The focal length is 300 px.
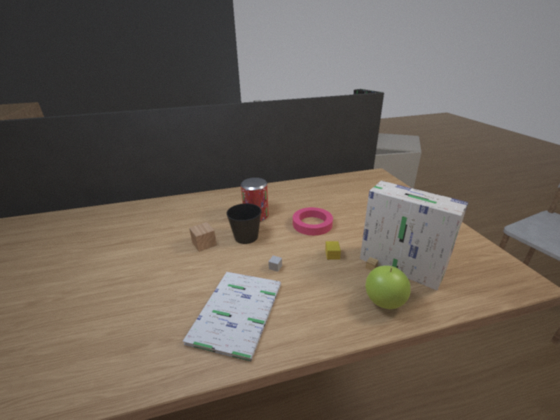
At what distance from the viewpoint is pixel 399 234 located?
62.6 centimetres

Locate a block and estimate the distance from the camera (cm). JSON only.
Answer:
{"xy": [372, 264], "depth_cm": 67.2}

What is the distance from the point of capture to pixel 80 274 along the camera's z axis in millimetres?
695

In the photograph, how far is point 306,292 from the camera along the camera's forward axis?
630mm

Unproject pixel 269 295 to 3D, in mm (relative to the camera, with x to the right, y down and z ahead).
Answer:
(-20, 172, 611)

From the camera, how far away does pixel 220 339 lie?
52.5cm

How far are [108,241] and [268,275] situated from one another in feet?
1.49

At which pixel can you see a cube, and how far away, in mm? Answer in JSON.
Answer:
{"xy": [203, 236], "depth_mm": 744}

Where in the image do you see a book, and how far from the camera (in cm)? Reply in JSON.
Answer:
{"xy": [234, 316], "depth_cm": 56.7}

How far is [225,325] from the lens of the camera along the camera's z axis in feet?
1.81

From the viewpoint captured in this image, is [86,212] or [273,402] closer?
[86,212]

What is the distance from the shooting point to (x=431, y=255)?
601 mm

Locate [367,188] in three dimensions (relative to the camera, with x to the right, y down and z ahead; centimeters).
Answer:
(29.8, -7.3, 104.1)

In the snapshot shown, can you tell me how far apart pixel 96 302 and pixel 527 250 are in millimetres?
2649

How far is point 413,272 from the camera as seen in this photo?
642mm

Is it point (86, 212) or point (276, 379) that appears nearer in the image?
point (276, 379)

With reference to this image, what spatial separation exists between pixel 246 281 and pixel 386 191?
0.35m

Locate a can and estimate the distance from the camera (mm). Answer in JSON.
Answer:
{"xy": [256, 194], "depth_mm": 822}

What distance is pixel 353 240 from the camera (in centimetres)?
78.3

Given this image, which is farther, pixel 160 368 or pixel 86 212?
pixel 86 212

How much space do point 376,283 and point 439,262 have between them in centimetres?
14.4
